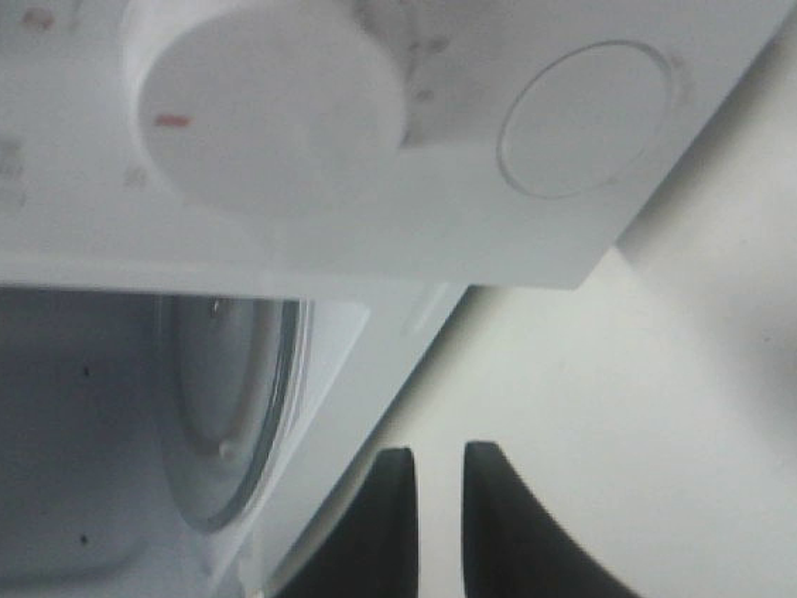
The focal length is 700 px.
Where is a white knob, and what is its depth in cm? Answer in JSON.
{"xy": [266, 94], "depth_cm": 9.1}
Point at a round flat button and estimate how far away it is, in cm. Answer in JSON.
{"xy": [584, 118], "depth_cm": 13.1}
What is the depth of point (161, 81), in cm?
8.7
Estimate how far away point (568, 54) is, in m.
0.12
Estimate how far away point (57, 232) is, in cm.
11.7
